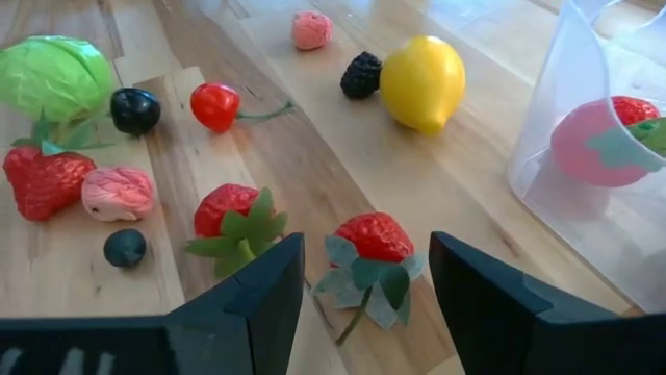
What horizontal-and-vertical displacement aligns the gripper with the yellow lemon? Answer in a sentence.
Along its own axes, the gripper should go toward the yellow lemon by 0.029 metres to the right and 0.048 metres up.
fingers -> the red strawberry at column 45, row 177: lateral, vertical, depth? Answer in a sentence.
Using the gripper's own axes, the move from the fingertips to the red strawberry at column 45, row 177 is 0.137 metres to the left, 0.009 metres up and 0.040 metres forward.
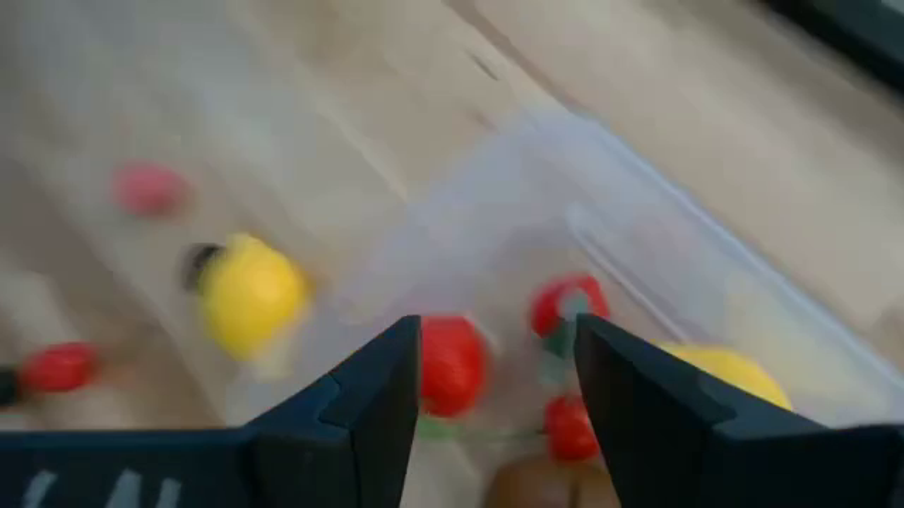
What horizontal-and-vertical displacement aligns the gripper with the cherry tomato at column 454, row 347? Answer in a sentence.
Along its own axes, the gripper should go toward the cherry tomato at column 454, row 347 by 0.013 metres to the left and 0.039 metres down.
